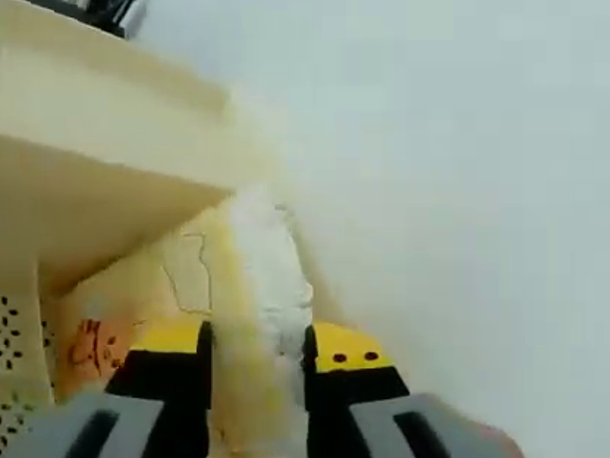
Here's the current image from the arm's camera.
From the lens, the surface at (321, 304) is about 197 millimetres away.
The distance of the surface at (53, 91) from the surface at (113, 414) is about 138 millimetres.
The range from the camera to the surface at (53, 91) is 99 millimetres.
The camera is separated from the surface at (56, 59) by 110 millimetres.
From the look of it, the surface at (15, 181) is 85 millimetres from the camera.
In terms of distance to the camera, between the surface at (340, 6) and the surface at (113, 414) the larger belongs to the surface at (340, 6).
